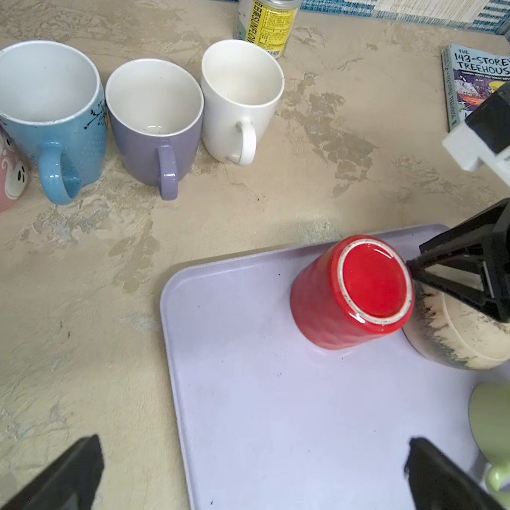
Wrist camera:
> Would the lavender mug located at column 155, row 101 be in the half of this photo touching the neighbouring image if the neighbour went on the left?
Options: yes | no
yes
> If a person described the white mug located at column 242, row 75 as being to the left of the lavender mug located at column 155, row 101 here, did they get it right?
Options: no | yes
no
